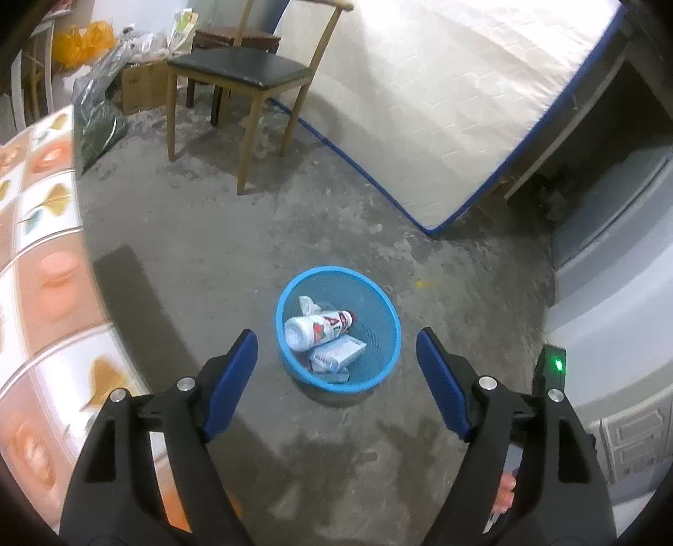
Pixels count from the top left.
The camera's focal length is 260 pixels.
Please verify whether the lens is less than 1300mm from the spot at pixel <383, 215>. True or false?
true
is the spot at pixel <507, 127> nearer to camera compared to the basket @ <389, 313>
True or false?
false
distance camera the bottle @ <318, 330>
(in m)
0.482m
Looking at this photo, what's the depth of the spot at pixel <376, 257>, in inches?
35.7in
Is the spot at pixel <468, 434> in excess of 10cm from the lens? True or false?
false
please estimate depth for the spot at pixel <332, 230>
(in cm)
89.5cm
